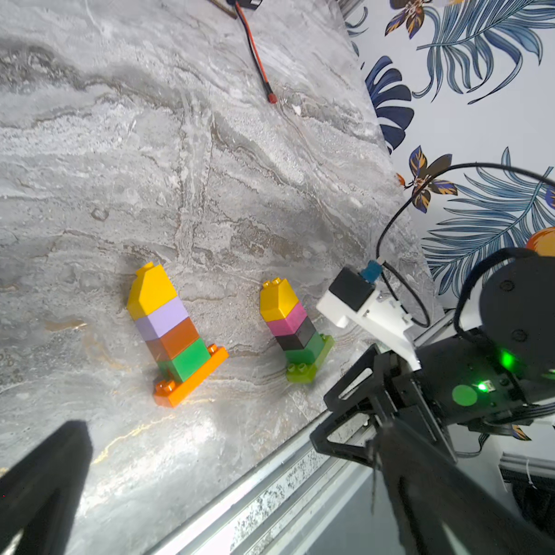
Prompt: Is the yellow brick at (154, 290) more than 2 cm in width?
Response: Yes

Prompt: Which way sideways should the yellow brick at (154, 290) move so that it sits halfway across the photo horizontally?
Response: Right

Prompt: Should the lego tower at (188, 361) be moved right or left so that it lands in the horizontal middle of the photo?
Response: Right

